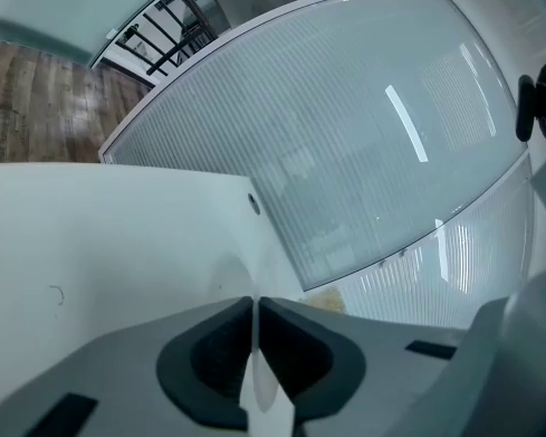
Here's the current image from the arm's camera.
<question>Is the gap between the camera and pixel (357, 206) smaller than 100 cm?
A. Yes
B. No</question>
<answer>A.</answer>
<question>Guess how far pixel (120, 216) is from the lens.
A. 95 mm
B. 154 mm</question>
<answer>A.</answer>
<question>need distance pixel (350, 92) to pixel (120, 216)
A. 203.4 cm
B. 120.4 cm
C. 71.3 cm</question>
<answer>C.</answer>
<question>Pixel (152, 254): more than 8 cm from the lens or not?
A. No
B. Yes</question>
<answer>B.</answer>
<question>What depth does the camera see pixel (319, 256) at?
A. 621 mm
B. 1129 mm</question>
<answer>A.</answer>
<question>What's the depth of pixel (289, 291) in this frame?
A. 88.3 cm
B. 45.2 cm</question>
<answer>B.</answer>
